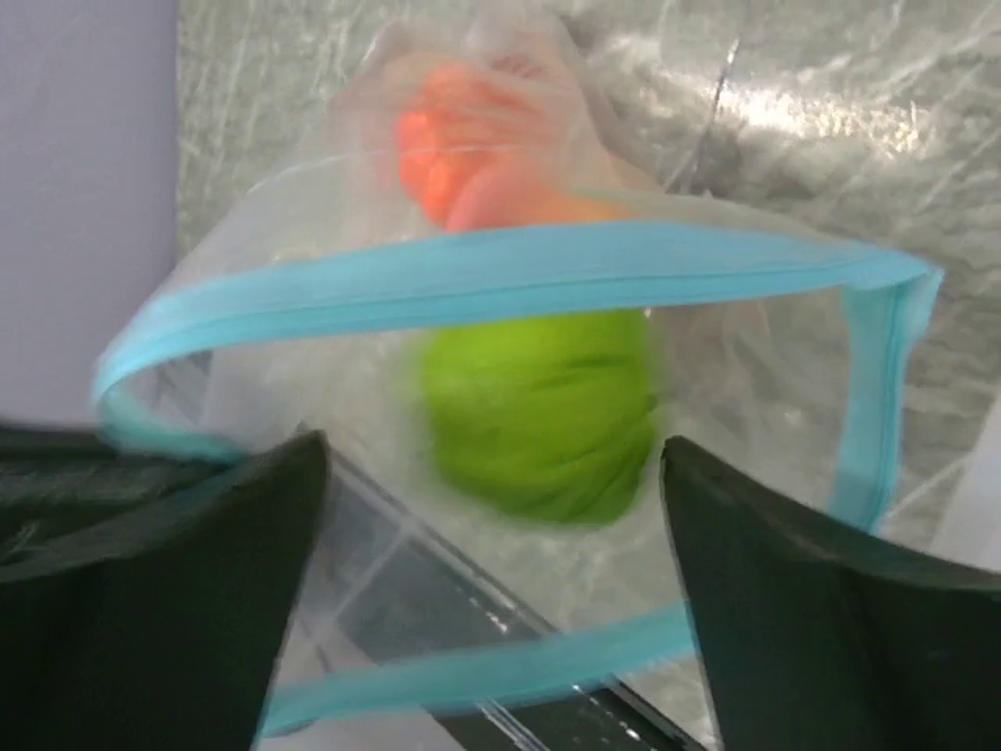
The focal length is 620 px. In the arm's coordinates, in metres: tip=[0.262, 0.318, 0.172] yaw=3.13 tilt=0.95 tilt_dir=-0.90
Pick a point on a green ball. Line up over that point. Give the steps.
Green ball: at (540, 402)
Spot straight below the gripper: (511, 441)
Gap right in the picture ≈ 0.005 m
Gap up in the picture ≈ 0.010 m
Picture right, in the arm's axes = (cos(yaw), sin(yaw)) = (cos(3.13), sin(3.13)) = (-1.000, 0.012)
Picture up, in the arm's axes = (-sin(yaw), cos(yaw)) = (-0.012, -1.000)
Move = gap right × picture right + gap up × picture up = 0.005 × (-1.000, 0.012) + 0.010 × (-0.012, -1.000) = (-0.005, -0.010) m
Target = tip + move = (0.262, 0.318) + (-0.005, -0.010) = (0.257, 0.308) m
Length of the move = √((-0.005)² + (-0.010)²) = 0.011 m
Lined up before moving (within 0.02 m)? 0.011 < 0.02, so yes
